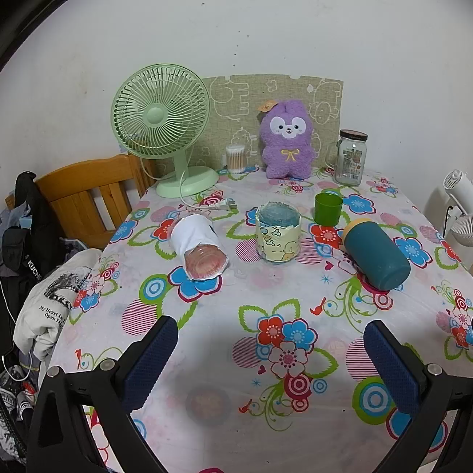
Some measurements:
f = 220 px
In a horizontally mirrored copy of this shot, the green cup sits on which side of the green fan, left or right? Left
If a hook dragged the green cup horizontally until it reached the nearer side edge of the picture, would it move right or left? Right
To slip past the green fan without contact, should the gripper travel along the right or left part of the frame? Right
